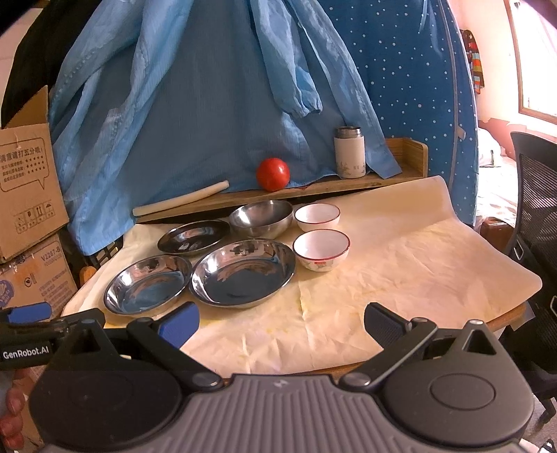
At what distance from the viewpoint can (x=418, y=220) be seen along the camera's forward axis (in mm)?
438

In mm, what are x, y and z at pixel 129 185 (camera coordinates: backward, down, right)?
(-494, -123, -340)

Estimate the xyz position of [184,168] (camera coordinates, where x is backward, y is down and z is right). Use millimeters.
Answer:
(-530, -159, -216)

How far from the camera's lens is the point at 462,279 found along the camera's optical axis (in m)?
0.294

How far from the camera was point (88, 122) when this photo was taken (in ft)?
1.098

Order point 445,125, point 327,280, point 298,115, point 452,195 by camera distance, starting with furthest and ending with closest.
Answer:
point 452,195, point 445,125, point 298,115, point 327,280

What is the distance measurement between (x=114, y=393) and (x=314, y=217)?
0.478 m

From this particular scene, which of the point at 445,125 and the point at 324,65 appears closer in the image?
the point at 324,65

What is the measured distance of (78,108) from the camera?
0.291 metres

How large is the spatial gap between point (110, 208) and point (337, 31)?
0.598 m

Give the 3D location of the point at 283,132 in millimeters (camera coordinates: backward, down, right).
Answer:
(-480, -213, 4)

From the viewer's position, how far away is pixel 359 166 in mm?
489

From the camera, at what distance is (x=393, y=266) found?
0.351 meters

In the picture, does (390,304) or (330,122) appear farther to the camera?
(330,122)

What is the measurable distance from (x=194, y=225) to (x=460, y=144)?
2.104ft

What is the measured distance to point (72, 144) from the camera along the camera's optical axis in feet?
1.055

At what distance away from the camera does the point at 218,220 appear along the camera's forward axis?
0.538 m

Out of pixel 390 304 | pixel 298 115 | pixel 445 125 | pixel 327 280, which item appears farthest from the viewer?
pixel 445 125

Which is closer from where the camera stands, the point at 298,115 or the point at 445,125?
the point at 298,115

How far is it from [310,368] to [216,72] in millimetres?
531

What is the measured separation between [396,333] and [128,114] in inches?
18.14

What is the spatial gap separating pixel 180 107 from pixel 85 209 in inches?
11.22

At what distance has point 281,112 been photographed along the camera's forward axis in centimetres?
45.5
